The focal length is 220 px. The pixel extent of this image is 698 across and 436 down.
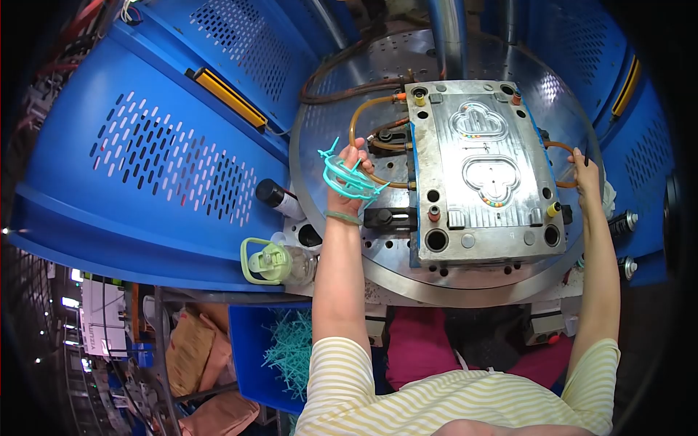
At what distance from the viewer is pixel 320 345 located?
0.305m

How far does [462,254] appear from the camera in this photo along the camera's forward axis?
27.5 centimetres

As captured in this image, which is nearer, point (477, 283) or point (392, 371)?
point (477, 283)

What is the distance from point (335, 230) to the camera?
40.0 centimetres

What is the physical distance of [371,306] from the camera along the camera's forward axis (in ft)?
2.142

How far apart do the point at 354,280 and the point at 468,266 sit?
0.820 ft

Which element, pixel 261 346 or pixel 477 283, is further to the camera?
pixel 261 346

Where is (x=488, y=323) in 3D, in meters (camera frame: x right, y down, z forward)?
(0.722, 0.479, 0.828)

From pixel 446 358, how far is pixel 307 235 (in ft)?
1.823

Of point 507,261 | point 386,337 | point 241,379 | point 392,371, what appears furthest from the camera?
point 241,379

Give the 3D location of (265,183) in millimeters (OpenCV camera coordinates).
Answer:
(-198, -112, 564)

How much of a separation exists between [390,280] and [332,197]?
0.730ft

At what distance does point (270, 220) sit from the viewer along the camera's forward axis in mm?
716

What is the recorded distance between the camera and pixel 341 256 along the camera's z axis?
0.384 m

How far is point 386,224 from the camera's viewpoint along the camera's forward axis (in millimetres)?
456

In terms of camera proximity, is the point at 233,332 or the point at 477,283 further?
the point at 233,332

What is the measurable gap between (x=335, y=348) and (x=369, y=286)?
1.067ft

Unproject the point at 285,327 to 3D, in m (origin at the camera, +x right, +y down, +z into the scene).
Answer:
(-0.279, 0.522, 1.033)

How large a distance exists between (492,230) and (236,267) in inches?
21.28

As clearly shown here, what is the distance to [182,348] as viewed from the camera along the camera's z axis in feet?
4.510

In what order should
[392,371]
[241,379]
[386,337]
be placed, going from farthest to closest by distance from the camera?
[241,379]
[386,337]
[392,371]

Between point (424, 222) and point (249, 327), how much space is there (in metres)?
1.098

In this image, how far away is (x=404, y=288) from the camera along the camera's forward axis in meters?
0.458
